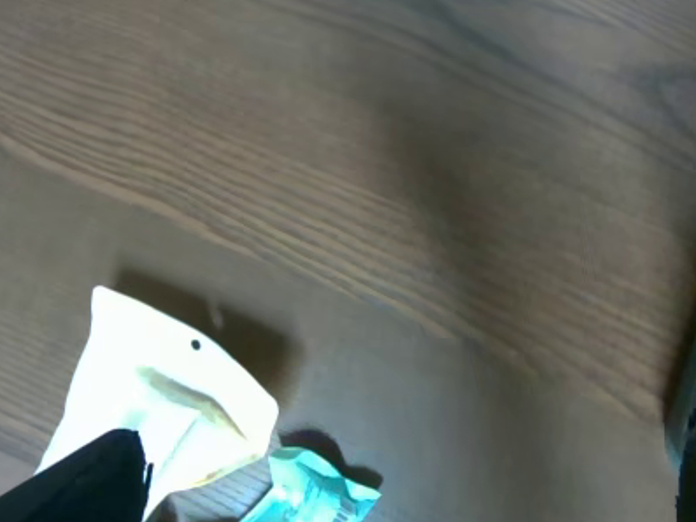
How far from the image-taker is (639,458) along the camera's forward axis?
40.2 centimetres

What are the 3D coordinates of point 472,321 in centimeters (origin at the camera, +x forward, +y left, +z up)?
(41.9, -9.2, -4.5)

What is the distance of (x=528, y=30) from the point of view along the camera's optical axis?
1.520 ft

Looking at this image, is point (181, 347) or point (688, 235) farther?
point (688, 235)

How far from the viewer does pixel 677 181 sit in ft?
1.446

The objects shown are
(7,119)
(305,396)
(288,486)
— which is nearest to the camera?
(288,486)

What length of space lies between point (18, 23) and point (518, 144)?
0.411 m

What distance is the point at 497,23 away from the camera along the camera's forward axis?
464 millimetres

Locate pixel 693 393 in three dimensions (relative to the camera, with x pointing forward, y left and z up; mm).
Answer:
(376, -233, -89)

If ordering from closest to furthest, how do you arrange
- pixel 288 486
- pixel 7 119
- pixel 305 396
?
pixel 288 486 → pixel 305 396 → pixel 7 119

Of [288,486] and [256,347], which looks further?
[256,347]

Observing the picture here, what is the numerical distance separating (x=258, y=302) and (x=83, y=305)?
128 mm

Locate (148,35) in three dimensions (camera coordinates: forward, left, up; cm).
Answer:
(45.9, 16.0, 18.1)

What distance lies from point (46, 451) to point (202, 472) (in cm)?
13.0

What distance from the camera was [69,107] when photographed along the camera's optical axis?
447 mm

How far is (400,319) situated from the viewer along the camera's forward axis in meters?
0.419

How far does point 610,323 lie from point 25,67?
0.495 metres

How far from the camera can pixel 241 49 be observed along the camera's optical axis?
18.01 inches

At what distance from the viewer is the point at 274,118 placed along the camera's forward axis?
0.447 metres

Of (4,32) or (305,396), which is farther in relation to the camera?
(4,32)

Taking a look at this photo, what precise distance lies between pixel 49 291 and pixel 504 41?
403 millimetres

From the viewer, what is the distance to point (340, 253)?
0.428 m

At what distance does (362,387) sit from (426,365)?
5.0cm
